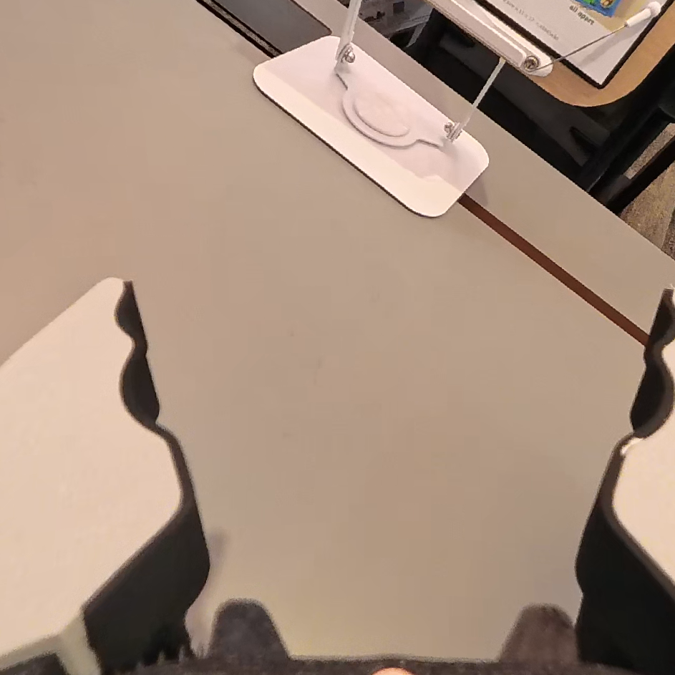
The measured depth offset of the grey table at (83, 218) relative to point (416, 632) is 7.0 cm.
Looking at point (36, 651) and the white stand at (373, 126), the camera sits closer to point (36, 651).
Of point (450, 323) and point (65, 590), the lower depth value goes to point (65, 590).
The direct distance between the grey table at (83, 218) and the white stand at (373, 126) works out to 28.6 cm.
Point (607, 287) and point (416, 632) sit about 40.1 cm from each other.
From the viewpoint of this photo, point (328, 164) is 51.7 cm away.
